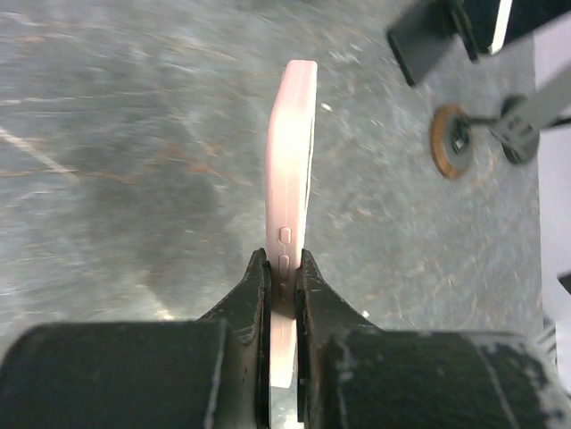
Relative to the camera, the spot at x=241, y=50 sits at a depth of 26.6 centimetres.
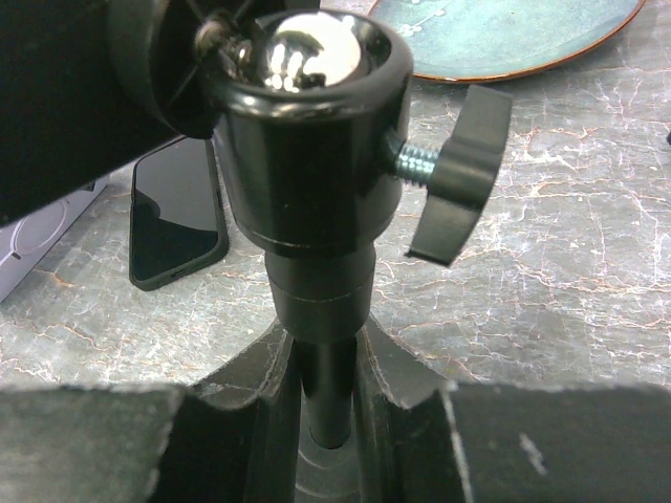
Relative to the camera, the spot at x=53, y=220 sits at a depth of 36.1 centimetres.
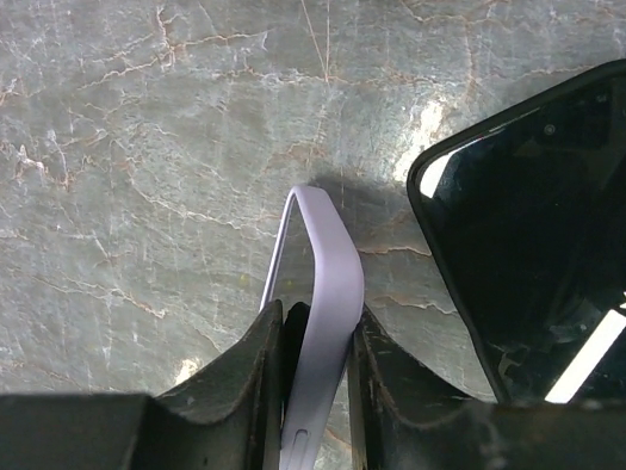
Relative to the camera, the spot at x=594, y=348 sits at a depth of 13.6 centimetres.
